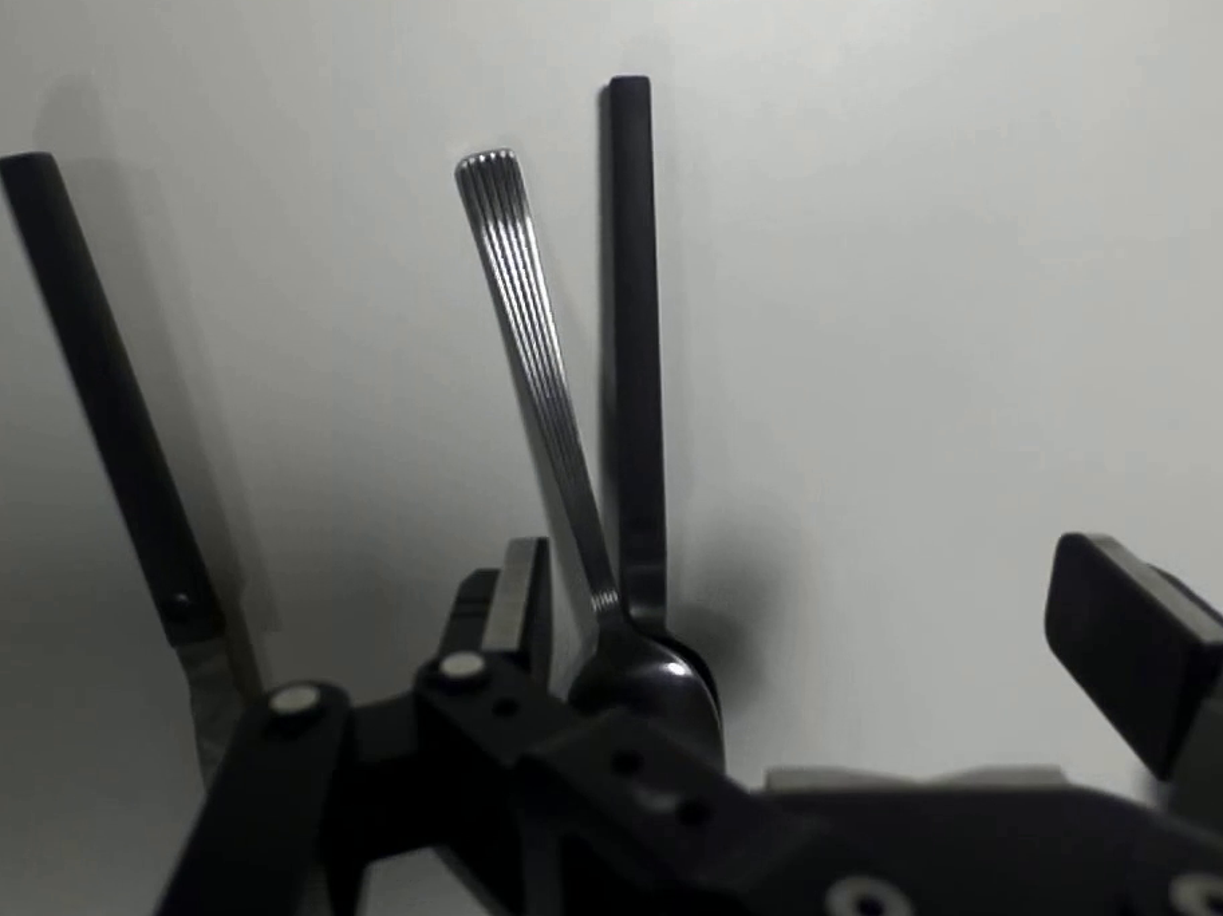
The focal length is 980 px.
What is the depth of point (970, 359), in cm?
25.0
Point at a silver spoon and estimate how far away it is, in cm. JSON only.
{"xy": [541, 370], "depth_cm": 23.5}
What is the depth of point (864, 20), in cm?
22.3
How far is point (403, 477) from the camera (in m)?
0.24
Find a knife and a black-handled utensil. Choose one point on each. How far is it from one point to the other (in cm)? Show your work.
Knife: pixel (119, 422), depth ≈ 21.8 cm
Black-handled utensil: pixel (639, 348), depth ≈ 23.1 cm
Gap in the image plane ≈ 11.7 cm
Depth gap = 23.1 - 21.8 = 1.3 cm
Total distance = sqrt(gap in the image plane^2 + depth gap^2) = sqrt(11.7^2 + 1.3^2) = 11.8 cm
